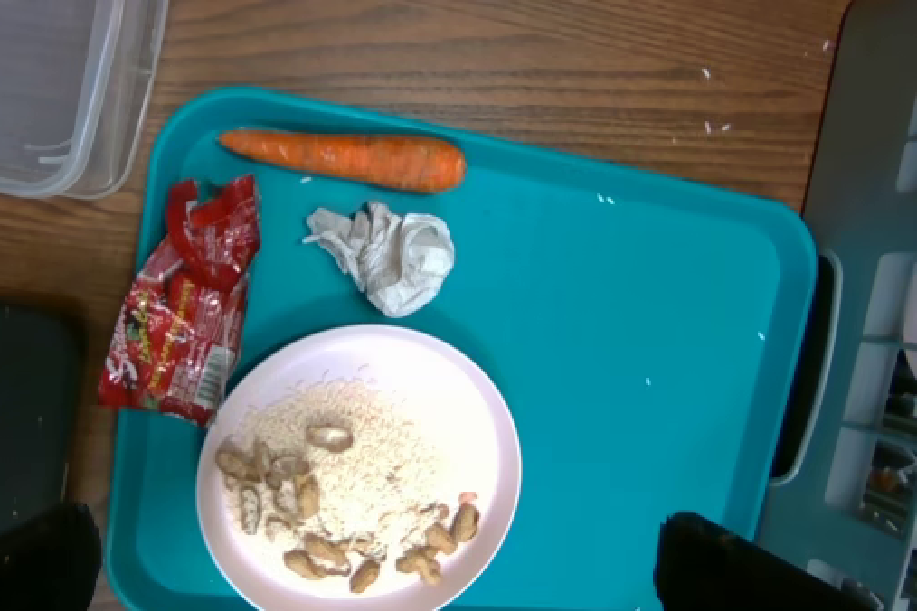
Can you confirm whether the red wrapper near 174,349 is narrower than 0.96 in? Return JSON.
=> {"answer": false}
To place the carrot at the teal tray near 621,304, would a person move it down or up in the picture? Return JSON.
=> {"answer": "down"}
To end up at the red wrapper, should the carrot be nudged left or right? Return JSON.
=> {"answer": "left"}
